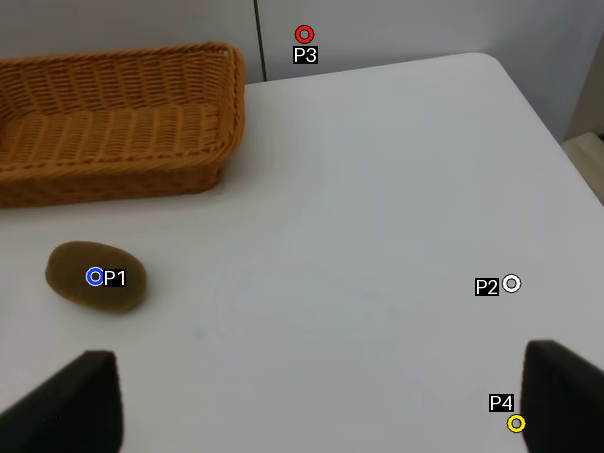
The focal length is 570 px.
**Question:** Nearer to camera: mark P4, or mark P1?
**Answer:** Mark P4.

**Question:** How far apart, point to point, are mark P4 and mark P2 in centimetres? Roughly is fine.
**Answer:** 12 centimeters.

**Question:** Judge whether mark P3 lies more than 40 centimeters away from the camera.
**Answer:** Yes.

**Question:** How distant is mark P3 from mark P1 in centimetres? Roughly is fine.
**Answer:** 39 centimeters.

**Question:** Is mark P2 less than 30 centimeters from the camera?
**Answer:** No.

